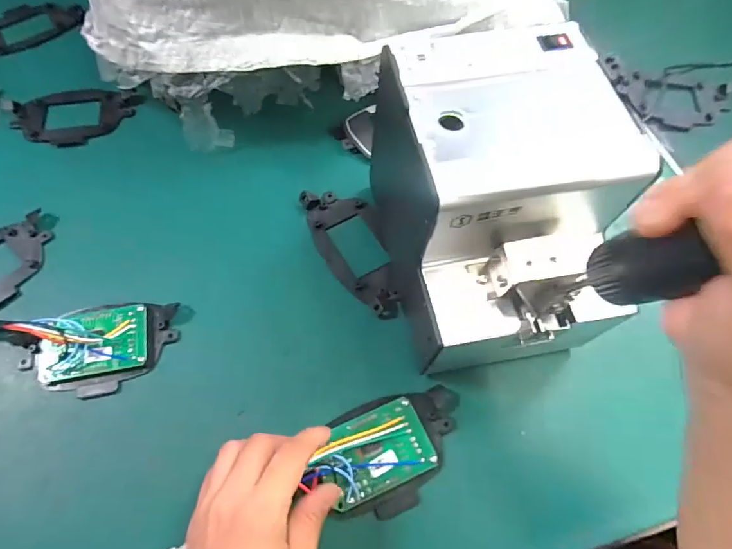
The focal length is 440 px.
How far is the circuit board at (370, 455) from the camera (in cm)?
29.7
